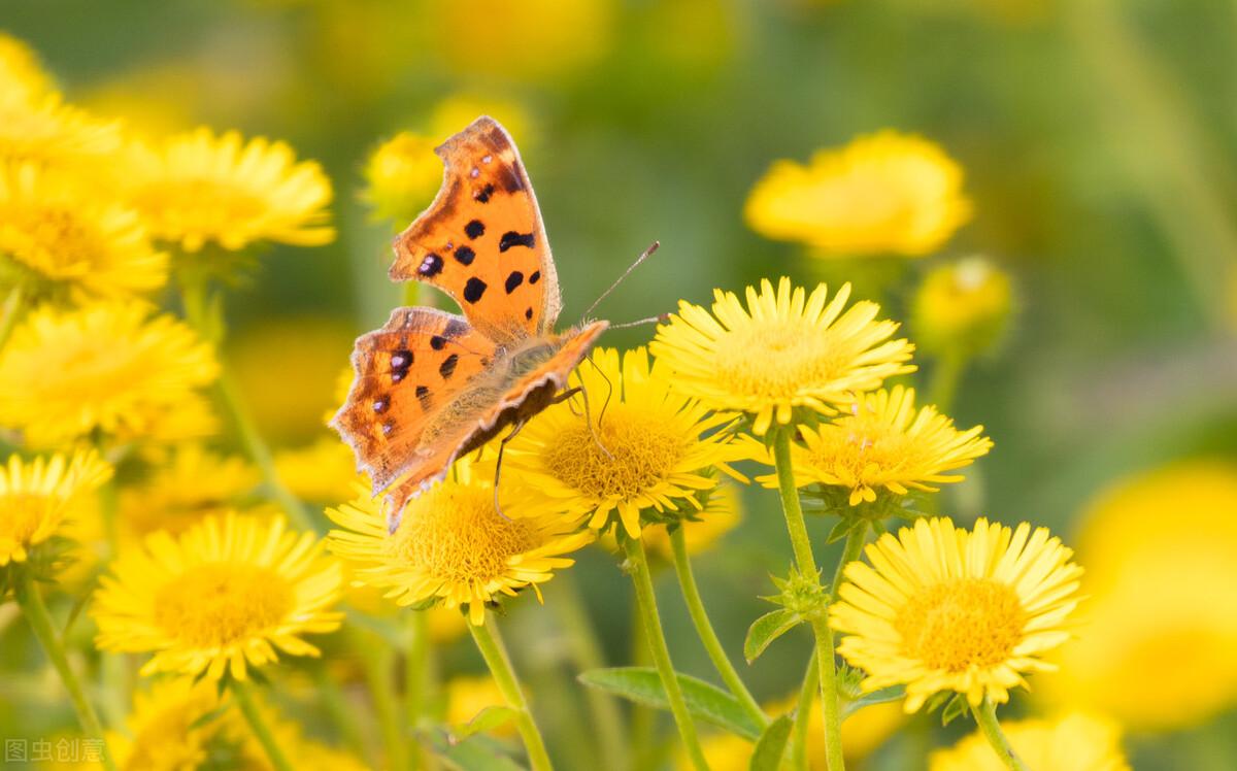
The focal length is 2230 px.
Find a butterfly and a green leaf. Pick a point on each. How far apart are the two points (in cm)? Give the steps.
Butterfly: at (472, 350), depth ≈ 28.5 cm
Green leaf: at (692, 695), depth ≈ 25.0 cm
Offset across the image ≈ 4.7 cm
Depth offset = 28.5 - 25.0 = 3.5 cm
Distance = sqrt(offset across the image^2 + depth offset^2) = sqrt(4.7^2 + 3.5^2) = 5.9 cm
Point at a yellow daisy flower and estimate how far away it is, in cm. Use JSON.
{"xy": [453, 544], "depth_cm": 24.9}
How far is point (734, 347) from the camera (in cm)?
25.3
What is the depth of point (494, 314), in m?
0.288
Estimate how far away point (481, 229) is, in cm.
28.1
